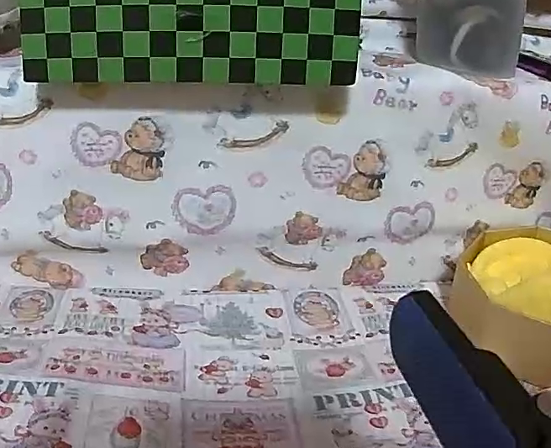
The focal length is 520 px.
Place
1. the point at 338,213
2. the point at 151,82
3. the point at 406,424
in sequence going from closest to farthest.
the point at 406,424 → the point at 151,82 → the point at 338,213

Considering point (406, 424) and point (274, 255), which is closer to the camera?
point (406, 424)

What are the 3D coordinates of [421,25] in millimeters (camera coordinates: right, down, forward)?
(106, -132, 331)

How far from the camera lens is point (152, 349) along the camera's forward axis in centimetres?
27.1

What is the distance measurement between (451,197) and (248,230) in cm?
13.6

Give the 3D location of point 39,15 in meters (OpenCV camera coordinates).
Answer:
(-0.113, -0.100, 0.216)

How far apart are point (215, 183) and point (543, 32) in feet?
1.130

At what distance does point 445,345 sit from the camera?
0.094 metres

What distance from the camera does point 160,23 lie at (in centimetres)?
22.9

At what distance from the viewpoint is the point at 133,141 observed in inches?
10.75

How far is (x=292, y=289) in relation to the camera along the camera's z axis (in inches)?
13.11

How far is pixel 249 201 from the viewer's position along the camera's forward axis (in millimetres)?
299

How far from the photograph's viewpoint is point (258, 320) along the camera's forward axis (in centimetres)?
30.5

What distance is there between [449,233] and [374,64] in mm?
123

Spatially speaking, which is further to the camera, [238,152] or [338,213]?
[338,213]

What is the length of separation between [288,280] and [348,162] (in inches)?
3.47

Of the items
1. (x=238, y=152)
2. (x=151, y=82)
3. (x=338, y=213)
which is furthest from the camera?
(x=338, y=213)

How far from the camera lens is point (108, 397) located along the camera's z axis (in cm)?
22.9

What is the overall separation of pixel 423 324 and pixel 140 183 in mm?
215

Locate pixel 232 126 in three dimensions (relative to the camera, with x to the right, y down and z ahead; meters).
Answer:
(-0.024, -0.054, 0.280)

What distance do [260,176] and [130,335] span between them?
117 millimetres

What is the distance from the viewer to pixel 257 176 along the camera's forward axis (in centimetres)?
29.4

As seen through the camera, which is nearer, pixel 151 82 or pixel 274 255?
pixel 151 82
